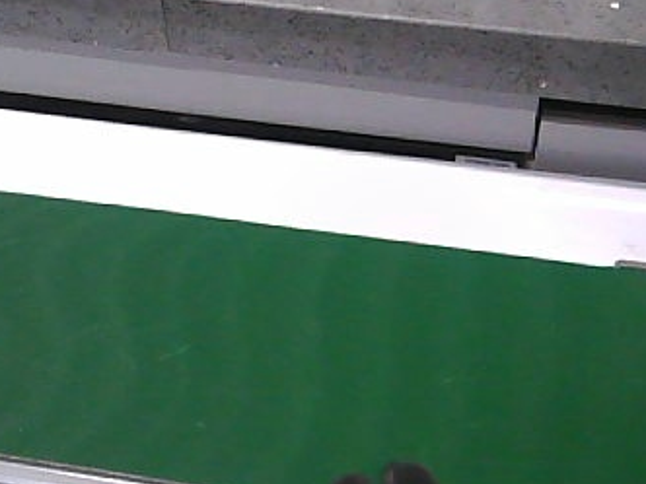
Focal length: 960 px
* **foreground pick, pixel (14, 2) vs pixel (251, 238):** pixel (251, 238)
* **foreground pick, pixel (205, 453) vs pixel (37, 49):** pixel (205, 453)
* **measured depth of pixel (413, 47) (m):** 0.552
